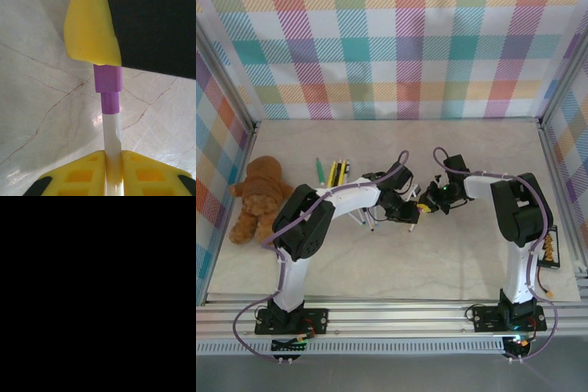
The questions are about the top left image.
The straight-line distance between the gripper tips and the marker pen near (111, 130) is 0.021 metres.
